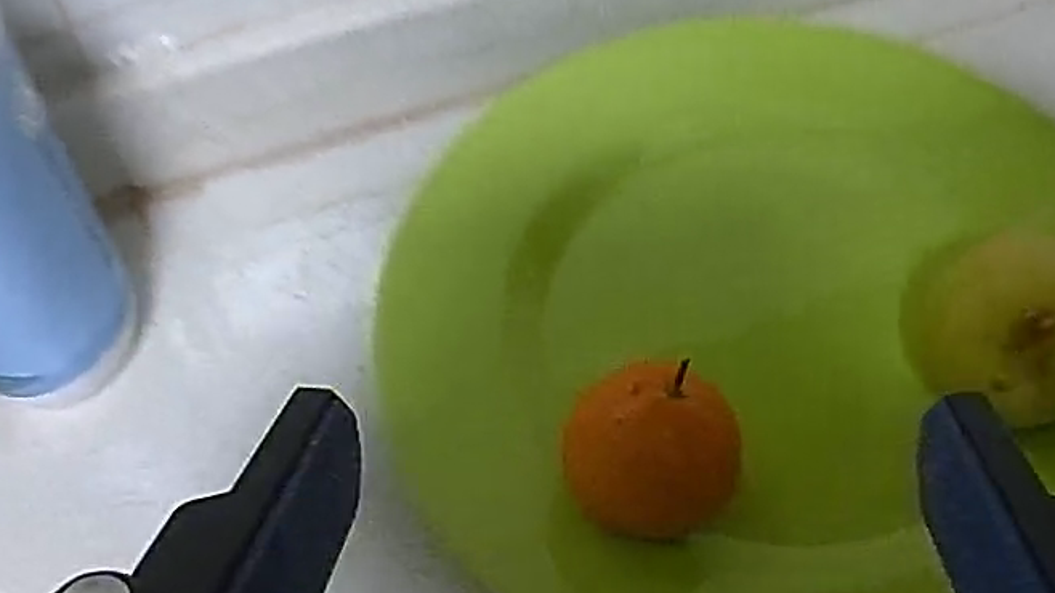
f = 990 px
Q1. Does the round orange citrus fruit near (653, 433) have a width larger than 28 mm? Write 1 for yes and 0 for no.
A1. 1

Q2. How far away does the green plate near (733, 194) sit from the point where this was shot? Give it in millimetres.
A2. 296

